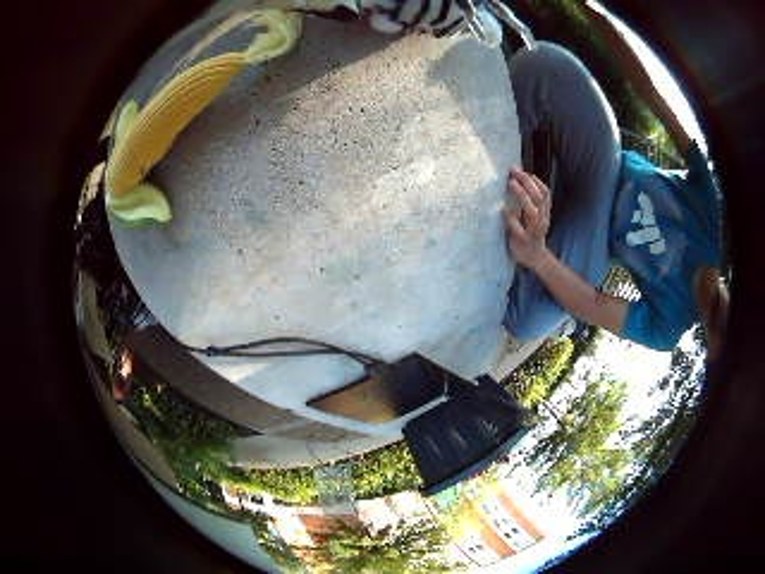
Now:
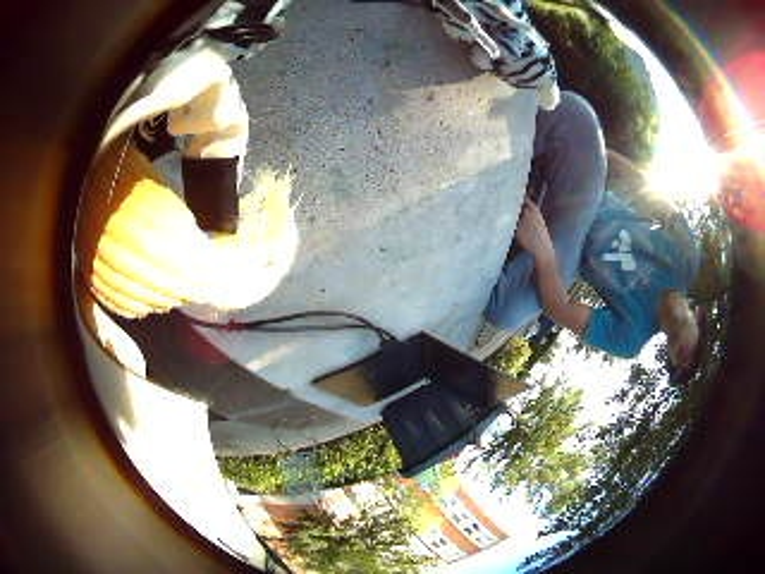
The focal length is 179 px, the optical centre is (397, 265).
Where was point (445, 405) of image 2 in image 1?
[468, 423]
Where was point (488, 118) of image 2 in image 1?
[428, 84]
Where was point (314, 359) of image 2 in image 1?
[300, 382]
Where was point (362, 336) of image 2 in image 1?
[340, 360]
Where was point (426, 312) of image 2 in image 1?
[415, 330]
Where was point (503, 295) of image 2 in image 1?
[523, 297]
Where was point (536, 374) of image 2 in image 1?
[580, 369]
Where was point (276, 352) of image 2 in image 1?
[258, 376]
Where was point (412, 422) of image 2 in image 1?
[433, 440]
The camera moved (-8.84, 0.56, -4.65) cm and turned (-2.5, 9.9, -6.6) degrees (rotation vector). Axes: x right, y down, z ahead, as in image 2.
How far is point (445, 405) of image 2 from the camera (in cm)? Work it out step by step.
In image 1: (468, 423)
Lens distortion: too large to triangulate
Estimated depth ≈ 60.1 cm
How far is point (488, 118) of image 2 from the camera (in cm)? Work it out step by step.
In image 1: (428, 84)
Lens distortion: too large to triangulate
Estimated depth ≈ 17.2 cm
